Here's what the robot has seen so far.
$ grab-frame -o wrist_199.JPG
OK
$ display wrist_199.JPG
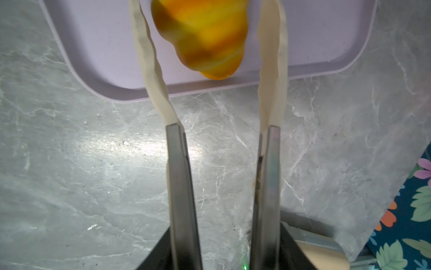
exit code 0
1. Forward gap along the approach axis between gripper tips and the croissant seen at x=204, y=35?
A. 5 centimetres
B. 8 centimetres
A
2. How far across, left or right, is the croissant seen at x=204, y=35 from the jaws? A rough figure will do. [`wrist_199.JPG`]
1 centimetre left.
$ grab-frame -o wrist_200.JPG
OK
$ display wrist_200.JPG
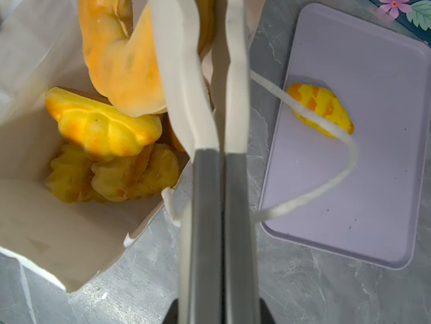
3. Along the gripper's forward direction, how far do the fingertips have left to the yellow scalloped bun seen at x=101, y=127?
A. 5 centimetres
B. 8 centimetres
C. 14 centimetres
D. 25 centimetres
C
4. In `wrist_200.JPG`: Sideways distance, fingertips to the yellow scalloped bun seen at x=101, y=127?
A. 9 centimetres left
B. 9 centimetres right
A
